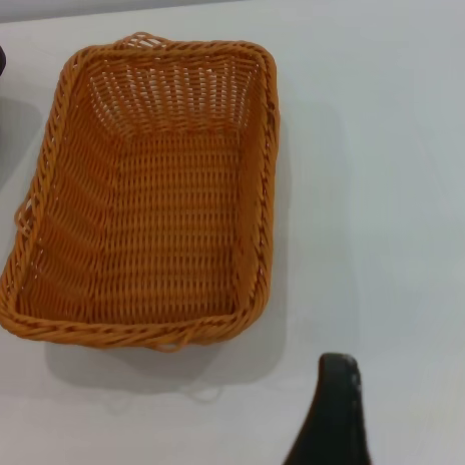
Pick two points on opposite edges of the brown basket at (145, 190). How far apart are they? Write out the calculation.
Actual span ~ 19.7 cm
Opposite edges: (32, 182), (273, 203)
Span in the image = sqrt((273 - 32)**2 + (203 - 182)**2) = 242 px
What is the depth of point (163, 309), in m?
0.511
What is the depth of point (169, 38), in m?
0.697
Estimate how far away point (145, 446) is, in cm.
45.3
